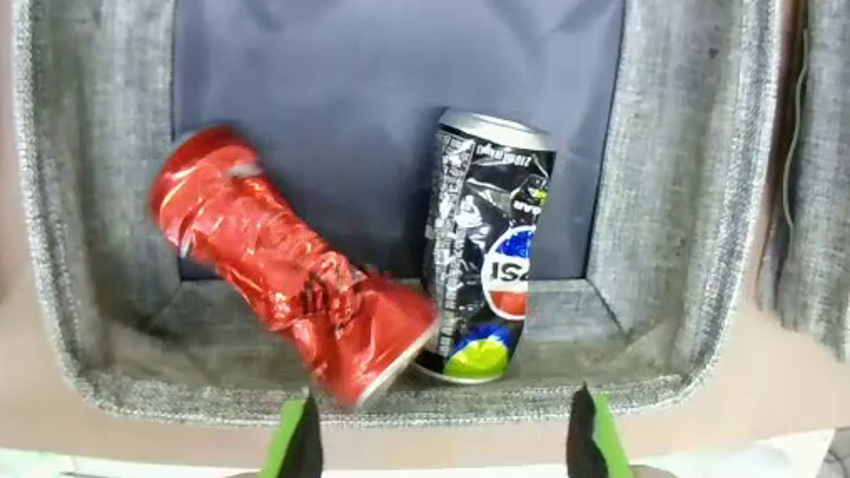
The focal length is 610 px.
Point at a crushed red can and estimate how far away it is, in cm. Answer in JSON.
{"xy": [288, 266], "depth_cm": 24.0}
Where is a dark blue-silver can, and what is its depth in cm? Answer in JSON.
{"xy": [485, 249], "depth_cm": 24.5}
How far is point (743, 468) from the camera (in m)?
0.54
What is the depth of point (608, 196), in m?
0.29
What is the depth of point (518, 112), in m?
0.27
